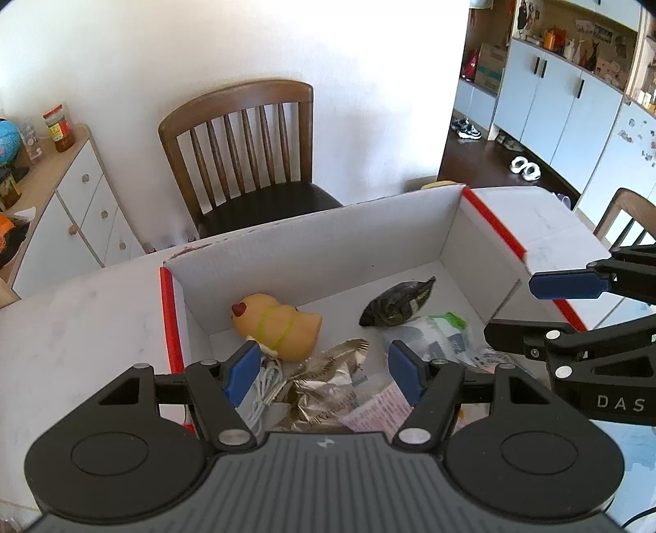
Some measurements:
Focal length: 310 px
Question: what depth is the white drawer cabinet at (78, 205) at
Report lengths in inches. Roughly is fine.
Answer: 22 in.

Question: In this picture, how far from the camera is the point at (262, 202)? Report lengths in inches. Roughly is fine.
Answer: 36 in.

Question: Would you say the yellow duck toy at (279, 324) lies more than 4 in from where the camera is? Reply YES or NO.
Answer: YES.

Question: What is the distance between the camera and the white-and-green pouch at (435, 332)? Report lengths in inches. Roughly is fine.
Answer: 9 in.

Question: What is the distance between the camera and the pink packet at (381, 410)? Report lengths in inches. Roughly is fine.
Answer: 7 in.

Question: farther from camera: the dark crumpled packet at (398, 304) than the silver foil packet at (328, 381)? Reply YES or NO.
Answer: YES.

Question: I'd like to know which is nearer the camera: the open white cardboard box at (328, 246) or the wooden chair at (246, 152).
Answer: The open white cardboard box.

